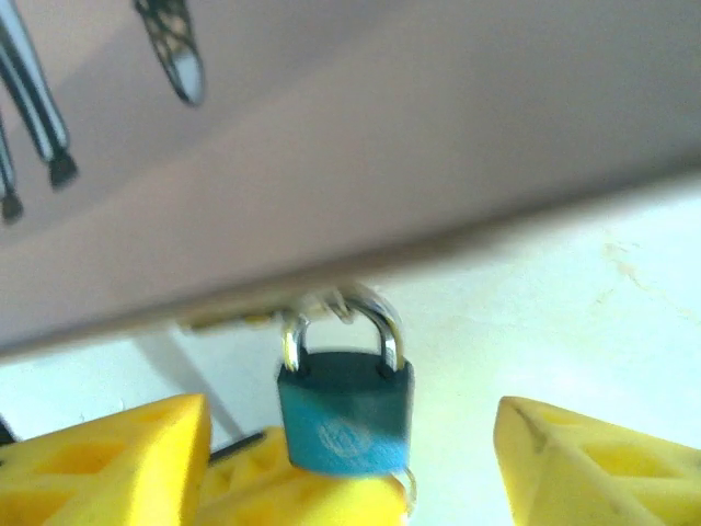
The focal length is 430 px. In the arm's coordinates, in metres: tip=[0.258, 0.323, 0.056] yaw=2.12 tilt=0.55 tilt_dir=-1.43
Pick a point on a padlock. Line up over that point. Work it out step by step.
Padlock: pixel (346, 411)
Spot straight below the gripper: (424, 343)
Error right in the image ≈ 0.005 m (as if seen from straight overhead; perspective puts the point's pixel left of the landing spot)
Error up in the image ≈ 0.010 m (as if seen from straight overhead; perspective puts the point's pixel below the landing spot)
Image right, in the arm's axes = (cos(yaw), sin(yaw)) = (cos(2.12), sin(2.12)) = (-0.522, 0.853)
Image up, in the arm's axes = (-sin(yaw), cos(yaw)) = (-0.853, -0.522)
Move = error right × image right + error up × image up = 0.005 × (-0.522, 0.853) + 0.010 × (-0.853, -0.522) = (-0.011, -0.001) m
Target = tip + move = (0.258, 0.323) + (-0.011, -0.001) = (0.247, 0.322) m
Distance to move = √((-0.011)² + (-0.001)²) = 0.011 m
Lined up to begin with (within 0.02 m)? 0.011 < 0.02, so yes
